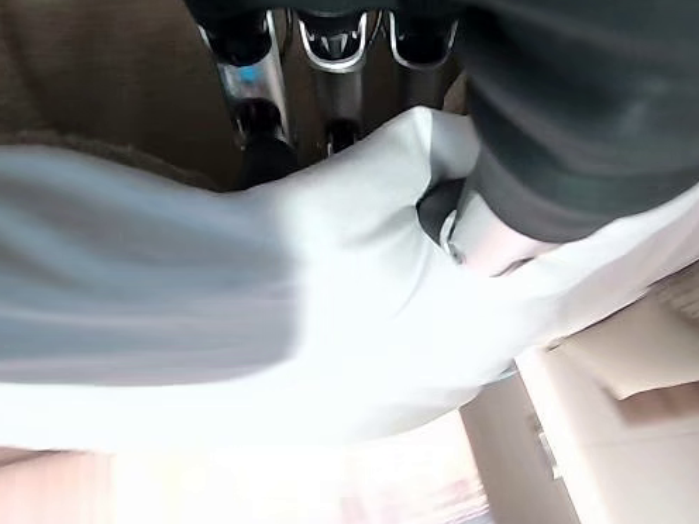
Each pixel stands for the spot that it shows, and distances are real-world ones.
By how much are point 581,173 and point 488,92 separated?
3.0cm

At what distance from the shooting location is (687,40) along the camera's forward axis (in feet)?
0.23

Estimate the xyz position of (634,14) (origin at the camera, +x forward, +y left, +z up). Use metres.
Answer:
(0.067, -0.043, 0.038)

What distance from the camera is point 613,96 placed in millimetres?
82

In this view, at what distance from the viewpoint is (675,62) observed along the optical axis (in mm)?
73

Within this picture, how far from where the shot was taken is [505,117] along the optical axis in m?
0.10

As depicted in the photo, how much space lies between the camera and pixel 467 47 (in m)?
0.10

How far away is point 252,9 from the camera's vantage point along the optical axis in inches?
4.81

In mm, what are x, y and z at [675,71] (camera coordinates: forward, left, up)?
(75, -56, 33)

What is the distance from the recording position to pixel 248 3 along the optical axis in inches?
4.58

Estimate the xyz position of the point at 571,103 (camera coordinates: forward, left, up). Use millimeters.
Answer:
(86, -44, 31)

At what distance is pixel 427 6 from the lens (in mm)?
128

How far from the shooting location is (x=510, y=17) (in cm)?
7.9
